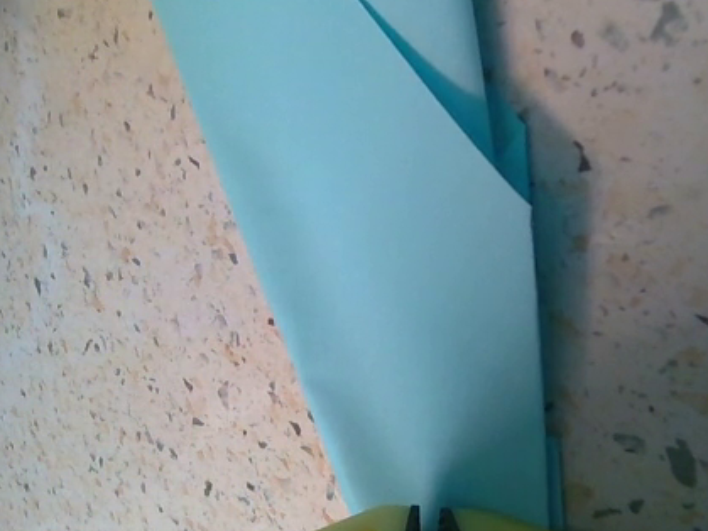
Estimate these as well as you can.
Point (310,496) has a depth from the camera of 11.3 cm.
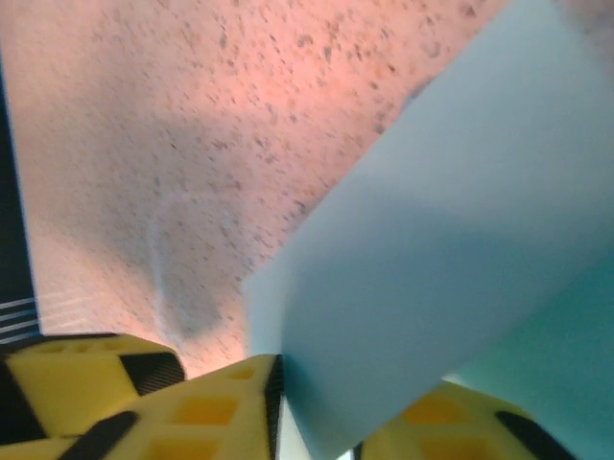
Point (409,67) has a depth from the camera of 9.1 cm.
